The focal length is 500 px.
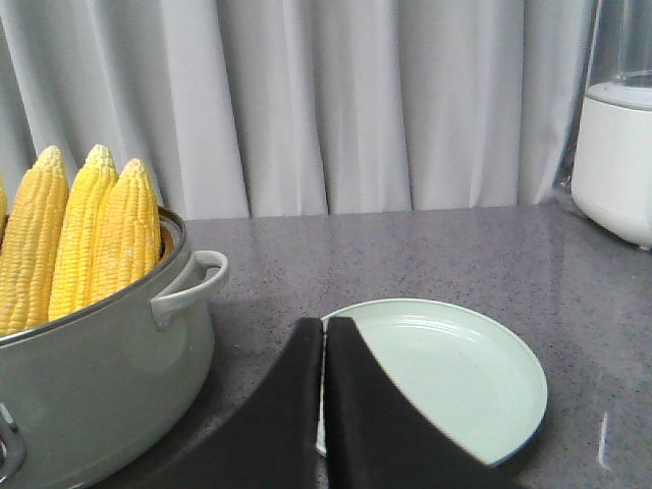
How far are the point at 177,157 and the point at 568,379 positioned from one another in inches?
23.60

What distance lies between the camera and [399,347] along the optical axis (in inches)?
17.22

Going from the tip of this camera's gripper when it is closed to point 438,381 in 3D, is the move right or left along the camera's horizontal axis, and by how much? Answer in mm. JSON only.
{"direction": "right", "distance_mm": 87}

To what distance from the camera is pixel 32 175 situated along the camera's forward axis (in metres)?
0.435

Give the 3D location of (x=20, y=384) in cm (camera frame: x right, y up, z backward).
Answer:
(-16.6, -8.5, -27.9)

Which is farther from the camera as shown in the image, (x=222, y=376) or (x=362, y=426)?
(x=222, y=376)

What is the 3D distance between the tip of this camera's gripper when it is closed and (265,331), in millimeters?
386

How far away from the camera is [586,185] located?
634 mm

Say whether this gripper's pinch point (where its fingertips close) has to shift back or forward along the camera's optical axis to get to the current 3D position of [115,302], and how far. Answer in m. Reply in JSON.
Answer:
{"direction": "forward", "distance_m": 0.184}

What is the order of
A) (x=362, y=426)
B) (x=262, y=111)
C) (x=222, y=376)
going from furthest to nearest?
(x=262, y=111), (x=222, y=376), (x=362, y=426)

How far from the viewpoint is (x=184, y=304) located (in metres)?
0.328

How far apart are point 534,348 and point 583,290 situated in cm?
12.2

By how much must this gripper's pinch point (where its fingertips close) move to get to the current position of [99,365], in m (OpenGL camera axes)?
(-0.134, -0.050, -0.182)

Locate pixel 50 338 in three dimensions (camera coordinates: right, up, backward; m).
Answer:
(-0.151, -0.060, -0.282)

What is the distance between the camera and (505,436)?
33.3cm

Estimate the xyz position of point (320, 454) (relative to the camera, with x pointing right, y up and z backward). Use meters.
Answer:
(-0.004, -0.141, -0.320)

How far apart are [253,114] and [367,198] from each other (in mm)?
209

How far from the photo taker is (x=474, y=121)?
0.715 m

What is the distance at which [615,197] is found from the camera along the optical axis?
0.582 meters

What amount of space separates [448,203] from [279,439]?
0.723 meters

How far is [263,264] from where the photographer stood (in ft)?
2.077

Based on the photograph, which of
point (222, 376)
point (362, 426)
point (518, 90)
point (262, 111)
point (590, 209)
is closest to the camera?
point (362, 426)

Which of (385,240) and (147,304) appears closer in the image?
(147,304)

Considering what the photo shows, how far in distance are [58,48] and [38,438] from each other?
0.608m

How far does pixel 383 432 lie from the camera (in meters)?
0.073

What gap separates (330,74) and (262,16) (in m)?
0.118

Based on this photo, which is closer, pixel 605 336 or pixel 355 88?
pixel 605 336
